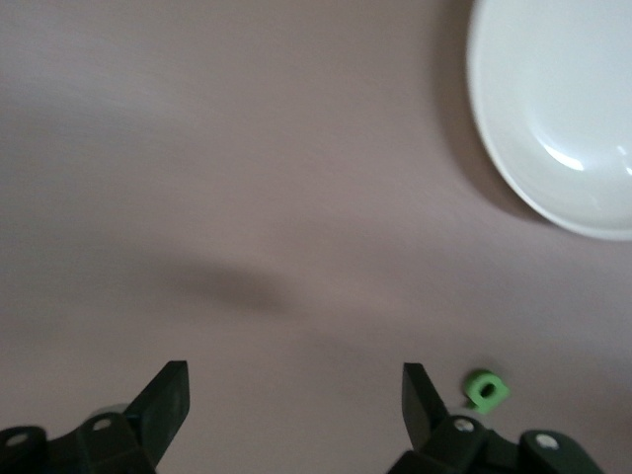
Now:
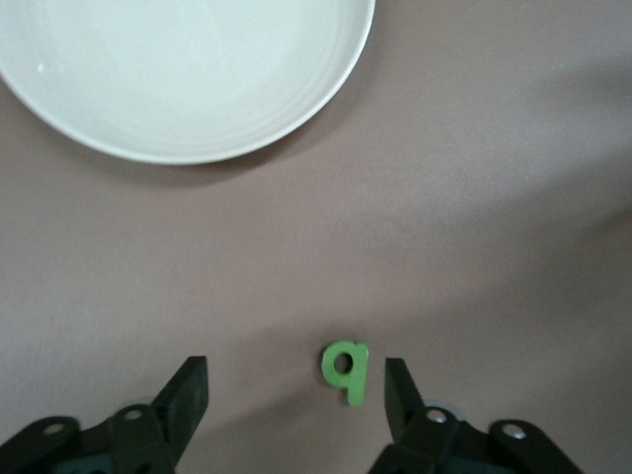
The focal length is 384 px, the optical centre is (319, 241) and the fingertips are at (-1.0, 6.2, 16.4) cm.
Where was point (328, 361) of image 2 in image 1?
[481, 383]
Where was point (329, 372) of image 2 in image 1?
[474, 393]
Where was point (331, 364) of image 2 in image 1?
[478, 388]
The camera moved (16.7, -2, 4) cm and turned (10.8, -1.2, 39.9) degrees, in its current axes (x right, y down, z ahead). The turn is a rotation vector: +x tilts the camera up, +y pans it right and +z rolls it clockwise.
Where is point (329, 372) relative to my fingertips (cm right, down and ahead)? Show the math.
In image 1: (474, 393)
Lens distortion: small
Corrected for the turn = (474, 393) rotated by (-10.8, 1.2, -39.9) degrees = (585, 326)
Parallax in x = 585 - 329 = 256 px
Pixels from centre = 585 - 319 = 266 px
Depth = (focal length · move right - pixels from centre · move ahead) / parallax = (384 · 16.7 - 266 · 4) / 256 = (6412.8 - 1064) / 256 = 5348.8 / 256 = 20.9 cm
Right of the camera = (x - centre x) · depth / focal length = (329 - 319) · 20.9 / 384 = 0.5 cm
Down from the camera = (y - centre y) · depth / focal length = (372 - 241) · 20.9 / 384 = 7.1 cm
From the fingertips = (right, down, depth) - fingertips = (0.5, 7.1, 20.9) - (-1.0, 6.2, 16.4) = (1.5, 0.9, 4.5) cm
Is that point where the fingertips would close? no
